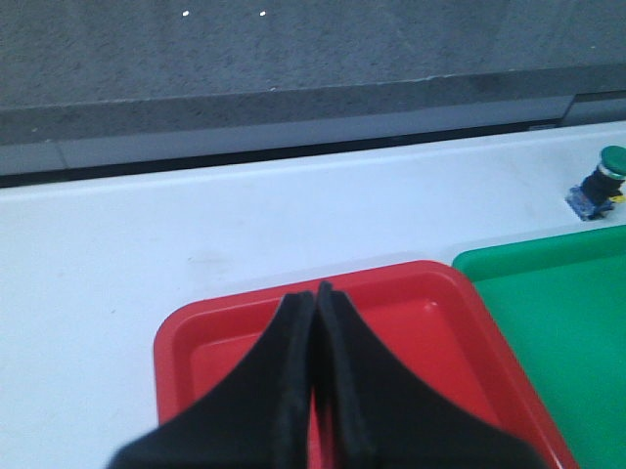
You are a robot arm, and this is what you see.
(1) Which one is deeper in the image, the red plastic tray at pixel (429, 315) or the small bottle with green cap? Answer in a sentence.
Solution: My answer is the small bottle with green cap.
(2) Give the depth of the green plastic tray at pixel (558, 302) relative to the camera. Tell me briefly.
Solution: Approximately 443 mm.
